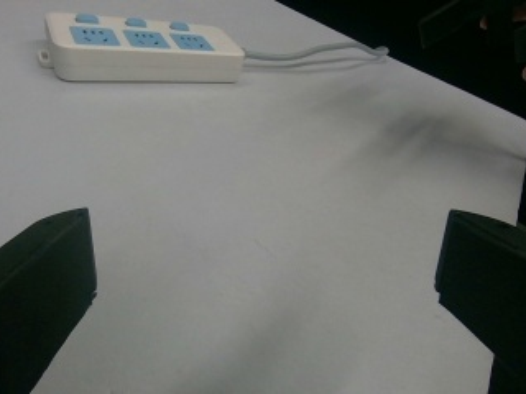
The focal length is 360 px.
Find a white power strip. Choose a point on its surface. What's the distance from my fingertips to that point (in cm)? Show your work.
Where the fingertips would meet: pixel (262, 220), depth ≈ 11.4 cm
White power strip: pixel (104, 48), depth ≈ 27.3 cm
Forward = object depth - fingertip depth = 27.3 - 11.4 = 15.9 cm
Right of the fingertips ≈ -10.8 cm
Down from the fingertips ≈ -12.2 cm
Total distance = √(forward² + right² + down²) = √(15.9² + (-10.8)² + (-12.2)²) = 22.8 cm
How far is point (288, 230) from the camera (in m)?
0.224
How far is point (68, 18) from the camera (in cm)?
29.7
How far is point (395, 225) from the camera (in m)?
0.254
